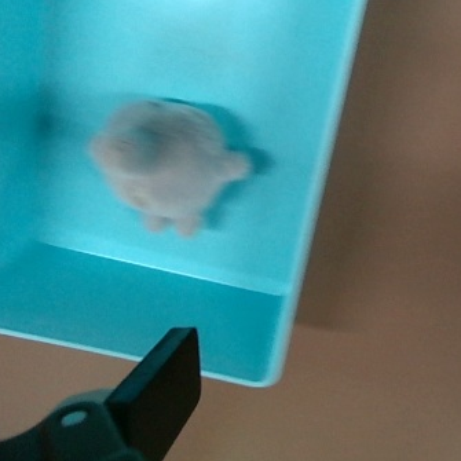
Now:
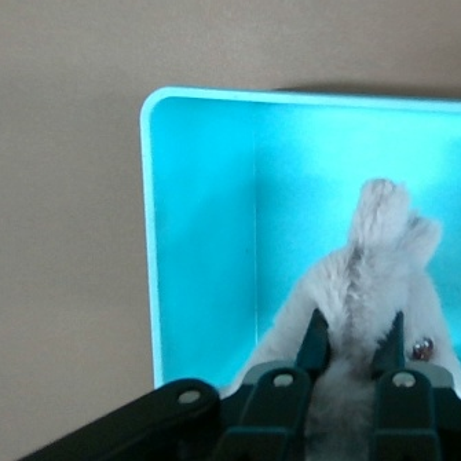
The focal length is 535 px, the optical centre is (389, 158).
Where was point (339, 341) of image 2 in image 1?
moved
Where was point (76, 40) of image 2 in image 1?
out of view
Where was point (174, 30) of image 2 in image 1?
out of view
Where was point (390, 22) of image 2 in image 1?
out of view
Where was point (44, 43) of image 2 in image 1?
out of view
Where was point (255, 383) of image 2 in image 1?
on the gripper
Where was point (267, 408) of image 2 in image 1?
on the gripper
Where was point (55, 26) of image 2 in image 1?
out of view
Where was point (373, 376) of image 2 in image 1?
on the gripper
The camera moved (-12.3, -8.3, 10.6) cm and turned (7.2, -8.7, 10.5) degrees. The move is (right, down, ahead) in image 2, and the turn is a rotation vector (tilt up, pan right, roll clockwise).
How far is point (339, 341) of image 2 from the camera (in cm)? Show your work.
Same point in image 1: it moved, so can't triangulate
Depth ~ 14.2 cm
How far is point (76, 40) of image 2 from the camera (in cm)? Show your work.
Same point in image 1: out of view, so can't triangulate
Depth ~ 30.7 cm
